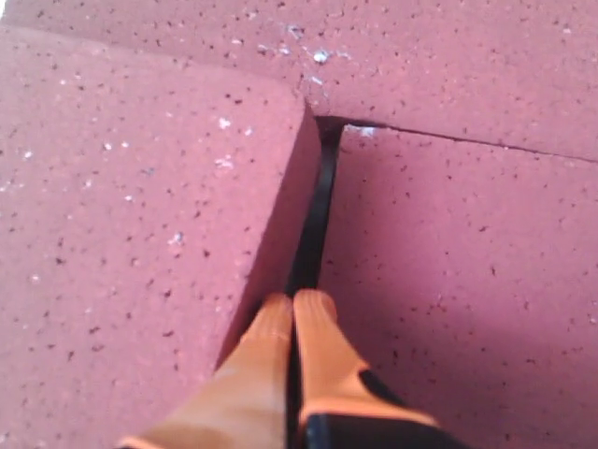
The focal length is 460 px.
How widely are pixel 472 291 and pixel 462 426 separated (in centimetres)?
4.3

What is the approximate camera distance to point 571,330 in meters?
0.15

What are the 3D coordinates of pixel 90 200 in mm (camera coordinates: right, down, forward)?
(-52, -1, 115)

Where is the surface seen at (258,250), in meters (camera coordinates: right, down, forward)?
(-0.009, 0.011, 0.111)

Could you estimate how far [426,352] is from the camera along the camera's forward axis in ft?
0.50

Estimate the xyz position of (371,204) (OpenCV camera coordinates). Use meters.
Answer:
(0.025, 0.000, 0.156)

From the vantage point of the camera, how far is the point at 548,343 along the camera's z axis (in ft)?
0.50

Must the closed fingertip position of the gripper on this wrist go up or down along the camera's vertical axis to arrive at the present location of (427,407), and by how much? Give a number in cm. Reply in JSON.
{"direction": "down", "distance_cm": 3.3}

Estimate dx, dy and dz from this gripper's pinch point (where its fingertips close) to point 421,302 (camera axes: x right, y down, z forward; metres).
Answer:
(0.042, 0.000, 0.033)

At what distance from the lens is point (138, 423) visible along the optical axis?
0.10m

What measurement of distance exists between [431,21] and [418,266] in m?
0.09

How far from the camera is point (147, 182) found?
116 mm

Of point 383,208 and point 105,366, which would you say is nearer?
point 105,366

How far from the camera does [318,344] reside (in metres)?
0.09

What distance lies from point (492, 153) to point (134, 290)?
12.2cm

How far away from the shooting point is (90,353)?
0.11m

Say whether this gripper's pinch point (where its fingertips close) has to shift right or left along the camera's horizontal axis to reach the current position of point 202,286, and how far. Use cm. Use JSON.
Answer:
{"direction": "left", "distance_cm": 2.2}

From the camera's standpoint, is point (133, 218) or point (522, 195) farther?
point (522, 195)

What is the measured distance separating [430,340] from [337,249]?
0.04 meters

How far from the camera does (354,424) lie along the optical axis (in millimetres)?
65

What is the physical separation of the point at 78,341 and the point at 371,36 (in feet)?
0.43

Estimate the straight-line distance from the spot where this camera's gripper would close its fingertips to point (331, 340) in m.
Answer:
0.03

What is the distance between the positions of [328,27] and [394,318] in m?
0.10

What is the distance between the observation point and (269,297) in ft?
0.37

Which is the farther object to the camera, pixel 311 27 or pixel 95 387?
pixel 311 27
